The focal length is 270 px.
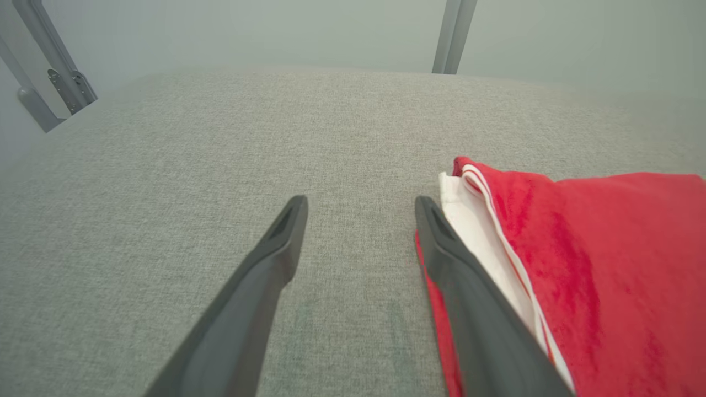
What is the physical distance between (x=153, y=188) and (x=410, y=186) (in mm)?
194

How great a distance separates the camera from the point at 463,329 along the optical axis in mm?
66

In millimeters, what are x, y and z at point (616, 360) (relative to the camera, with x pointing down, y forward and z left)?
(80, 114, -121)

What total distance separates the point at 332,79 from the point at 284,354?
0.316 m

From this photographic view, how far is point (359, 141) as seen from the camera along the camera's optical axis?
24.1cm

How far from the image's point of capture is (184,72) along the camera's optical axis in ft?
1.264

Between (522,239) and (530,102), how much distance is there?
244 millimetres

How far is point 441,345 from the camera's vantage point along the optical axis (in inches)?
5.12

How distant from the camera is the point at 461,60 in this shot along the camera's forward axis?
686 mm

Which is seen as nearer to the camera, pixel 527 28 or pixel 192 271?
pixel 192 271

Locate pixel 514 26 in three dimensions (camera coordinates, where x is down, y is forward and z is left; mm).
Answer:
(-385, 623, -385)

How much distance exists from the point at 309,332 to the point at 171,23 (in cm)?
79.1

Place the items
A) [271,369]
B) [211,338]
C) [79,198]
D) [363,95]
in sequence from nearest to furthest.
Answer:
[211,338] < [271,369] < [79,198] < [363,95]

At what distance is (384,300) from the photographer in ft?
0.481

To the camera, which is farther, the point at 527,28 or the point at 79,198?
the point at 527,28

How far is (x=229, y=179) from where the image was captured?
0.205 meters

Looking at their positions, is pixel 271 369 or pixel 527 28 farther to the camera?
pixel 527 28

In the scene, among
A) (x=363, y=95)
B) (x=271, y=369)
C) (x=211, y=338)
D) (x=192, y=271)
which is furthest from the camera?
(x=363, y=95)

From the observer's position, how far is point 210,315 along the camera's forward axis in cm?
6.1

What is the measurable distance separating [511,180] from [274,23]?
0.658 m

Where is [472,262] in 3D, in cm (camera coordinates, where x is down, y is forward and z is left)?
(2.1, 7.4, -3.3)

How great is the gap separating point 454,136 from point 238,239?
203 millimetres

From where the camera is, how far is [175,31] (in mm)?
634
